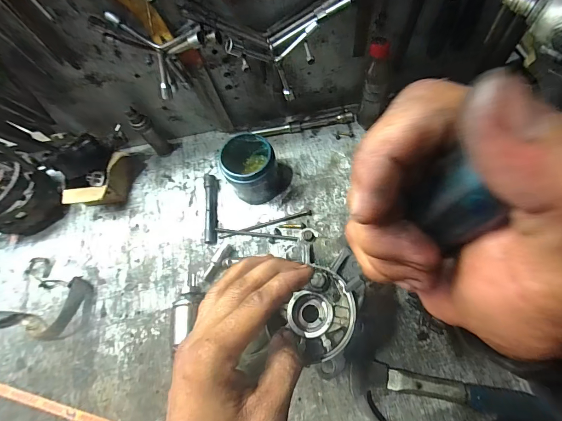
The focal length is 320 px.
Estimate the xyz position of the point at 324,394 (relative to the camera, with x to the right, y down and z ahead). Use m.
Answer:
(0.066, 0.260, 0.468)

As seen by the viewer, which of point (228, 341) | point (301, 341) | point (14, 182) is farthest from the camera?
point (14, 182)

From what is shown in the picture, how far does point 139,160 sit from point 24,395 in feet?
1.339

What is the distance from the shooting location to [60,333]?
562 mm

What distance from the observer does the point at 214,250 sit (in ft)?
1.889

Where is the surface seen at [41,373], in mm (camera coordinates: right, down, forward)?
(-358, 244, 546)

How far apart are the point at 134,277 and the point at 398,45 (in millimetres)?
618

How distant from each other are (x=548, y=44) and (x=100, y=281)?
725 millimetres

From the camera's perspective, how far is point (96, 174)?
59.5 centimetres

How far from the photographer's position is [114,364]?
53.2cm

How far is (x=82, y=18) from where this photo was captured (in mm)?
418

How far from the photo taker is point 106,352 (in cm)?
54.3

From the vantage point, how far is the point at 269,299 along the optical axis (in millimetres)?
223

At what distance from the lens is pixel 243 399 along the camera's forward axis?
21.0cm

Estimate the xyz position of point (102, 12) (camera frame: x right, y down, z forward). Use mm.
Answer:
(-224, -254, 412)

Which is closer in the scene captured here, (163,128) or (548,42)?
(548,42)

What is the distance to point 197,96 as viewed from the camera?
0.583 metres

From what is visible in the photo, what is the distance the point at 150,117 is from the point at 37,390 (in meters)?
0.467

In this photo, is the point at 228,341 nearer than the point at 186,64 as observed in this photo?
Yes

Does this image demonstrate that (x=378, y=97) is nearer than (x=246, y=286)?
No

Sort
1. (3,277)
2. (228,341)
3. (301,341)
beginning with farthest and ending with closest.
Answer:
(3,277) > (301,341) > (228,341)

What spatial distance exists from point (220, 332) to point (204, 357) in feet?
0.052

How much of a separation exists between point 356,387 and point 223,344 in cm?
31.3
